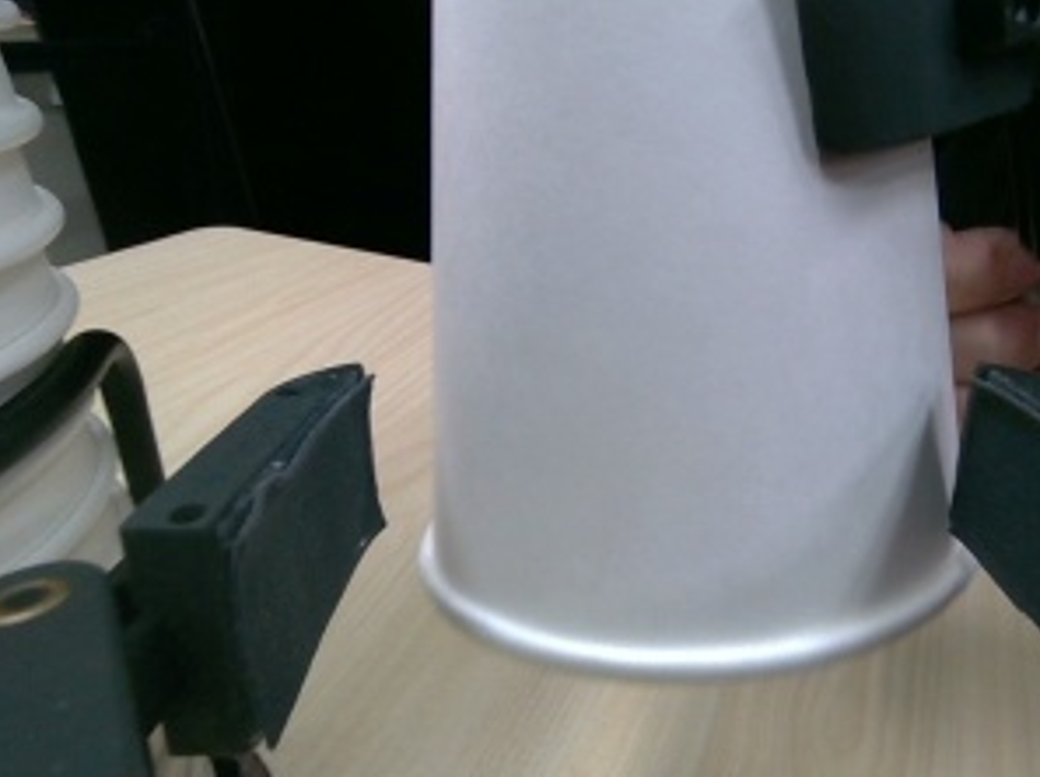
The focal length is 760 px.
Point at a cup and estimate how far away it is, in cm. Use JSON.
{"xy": [688, 320], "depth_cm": 8.7}
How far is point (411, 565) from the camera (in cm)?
26.3
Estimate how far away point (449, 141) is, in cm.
9.7
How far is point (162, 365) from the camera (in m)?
0.389
